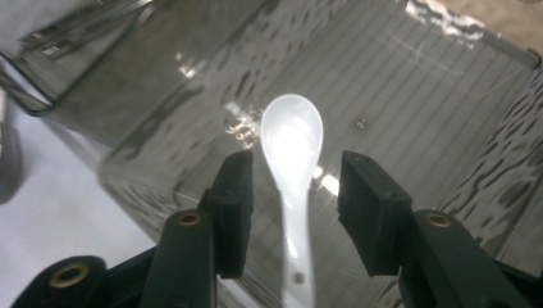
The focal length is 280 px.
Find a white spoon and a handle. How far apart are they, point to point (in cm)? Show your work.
White spoon: pixel (291, 125), depth ≈ 18.3 cm
Handle: pixel (299, 284), depth ≈ 17.1 cm
Offset in the image plane ≈ 9.9 cm
Depth offset = 18.3 - 17.1 = 1.2 cm
Total distance = sqrt(offset in the image plane^2 + depth offset^2) = sqrt(9.9^2 + 1.2^2) = 10.0 cm
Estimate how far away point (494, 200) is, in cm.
13.3
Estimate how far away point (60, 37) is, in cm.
24.3
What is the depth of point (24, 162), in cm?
21.6
